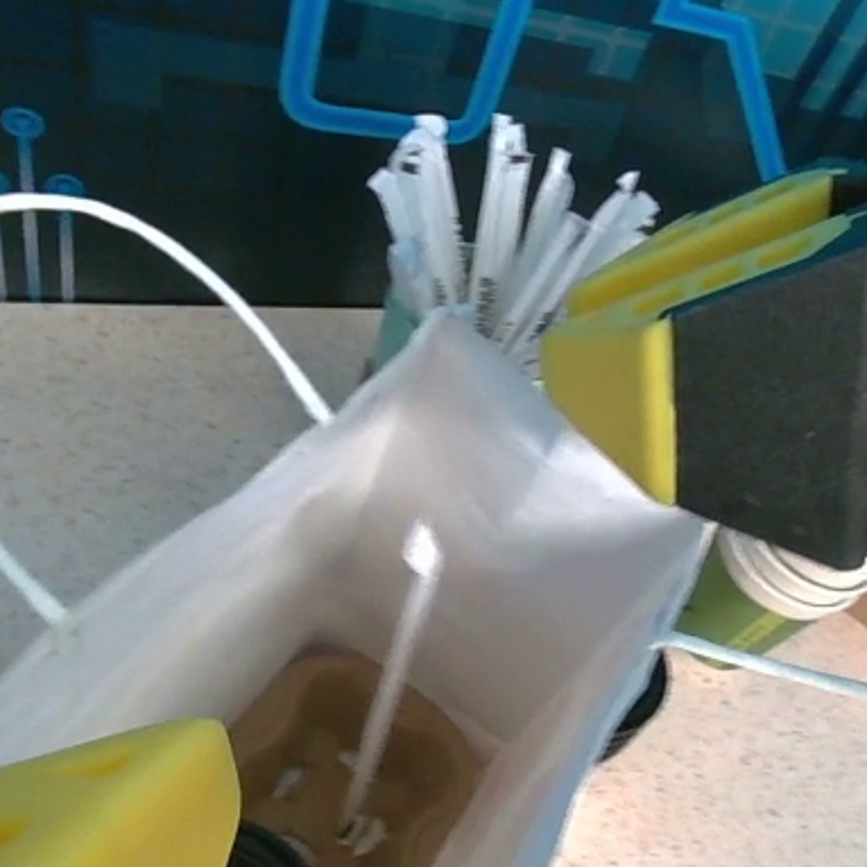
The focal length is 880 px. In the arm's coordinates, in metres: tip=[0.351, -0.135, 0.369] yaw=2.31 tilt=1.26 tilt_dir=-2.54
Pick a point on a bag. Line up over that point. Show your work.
Bag: pixel (567, 582)
Going straight down, the gripper lands: below the picture
Error right in the picture ≈ 0.059 m
Error up in the picture ≈ 0.138 m
Picture right, in the arm's axes = (cos(yaw), sin(yaw)) = (cos(2.31), sin(2.31)) = (-0.674, 0.739)
Picture up, in the arm's axes = (-sin(yaw), cos(yaw)) = (-0.739, -0.674)
Move = error right * picture right + error up * picture up = 0.059 * (-0.674, 0.739) + 0.138 * (-0.739, -0.674) = (-0.142, -0.049) m
Target = tip + move = (0.351, -0.135) + (-0.142, -0.049) = (0.209, -0.184) m
Distance to move = sqrt((-0.142)^2 + (-0.049)^2) = 0.150 m
Lined up already (within 0.02 m)? 0.150 >= 0.02, so no
